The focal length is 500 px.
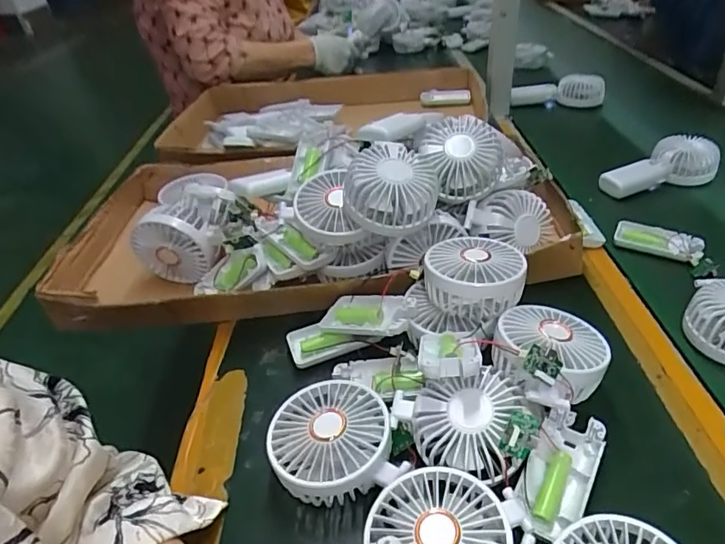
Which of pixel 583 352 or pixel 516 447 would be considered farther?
pixel 583 352

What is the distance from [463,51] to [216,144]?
2.482 feet

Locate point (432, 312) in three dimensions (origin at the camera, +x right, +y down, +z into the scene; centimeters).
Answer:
(6.4, 3.7, 44.1)

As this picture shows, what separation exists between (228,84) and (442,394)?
2.907 ft

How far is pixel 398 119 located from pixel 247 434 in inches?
14.54

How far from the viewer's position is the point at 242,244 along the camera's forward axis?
513 mm

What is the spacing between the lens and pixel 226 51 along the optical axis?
3.315 feet

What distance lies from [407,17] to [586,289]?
3.588 ft

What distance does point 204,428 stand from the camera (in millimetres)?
433

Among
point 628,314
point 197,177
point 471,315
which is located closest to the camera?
point 471,315

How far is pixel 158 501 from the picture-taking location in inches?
12.72

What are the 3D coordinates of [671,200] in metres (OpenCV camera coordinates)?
(0.451, -0.105, 0.682)

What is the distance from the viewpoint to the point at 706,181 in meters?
0.678

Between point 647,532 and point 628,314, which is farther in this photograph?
point 628,314

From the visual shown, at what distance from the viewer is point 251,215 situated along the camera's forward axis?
55.5cm

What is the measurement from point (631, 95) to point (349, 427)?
3.271 ft

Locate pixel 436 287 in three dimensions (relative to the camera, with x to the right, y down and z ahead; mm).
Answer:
(63, 13, 414)

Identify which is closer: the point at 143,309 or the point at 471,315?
the point at 471,315

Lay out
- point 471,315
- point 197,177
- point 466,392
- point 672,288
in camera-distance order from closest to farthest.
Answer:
point 466,392 → point 471,315 → point 672,288 → point 197,177

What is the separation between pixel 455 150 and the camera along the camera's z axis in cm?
49.6

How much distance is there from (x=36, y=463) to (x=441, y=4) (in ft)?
5.459

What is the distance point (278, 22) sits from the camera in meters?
1.208

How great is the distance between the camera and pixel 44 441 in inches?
11.68
